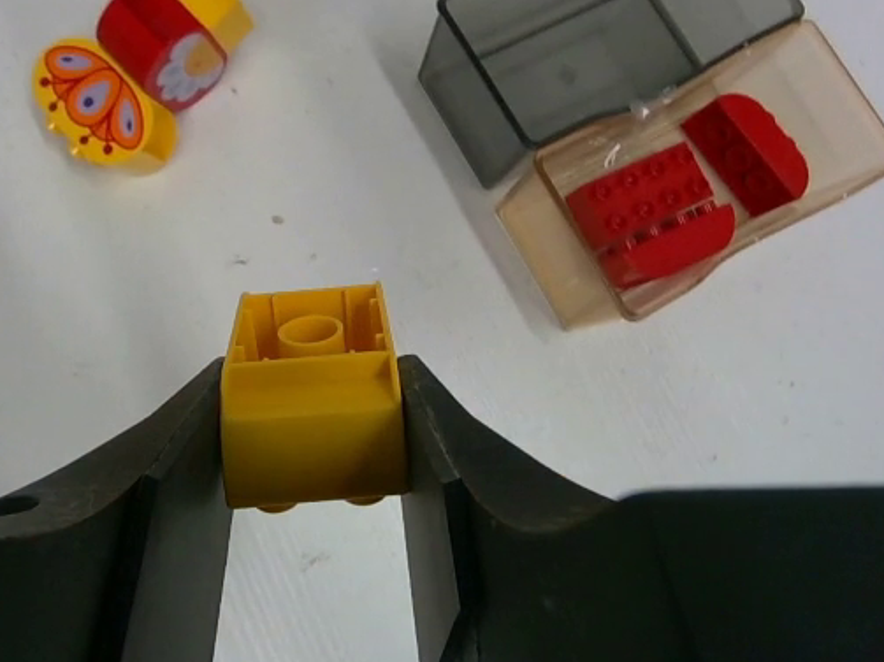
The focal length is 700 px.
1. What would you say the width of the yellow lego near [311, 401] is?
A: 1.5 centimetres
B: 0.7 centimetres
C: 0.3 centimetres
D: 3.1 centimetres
D
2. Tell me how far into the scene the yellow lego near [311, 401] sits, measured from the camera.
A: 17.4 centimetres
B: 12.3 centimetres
B
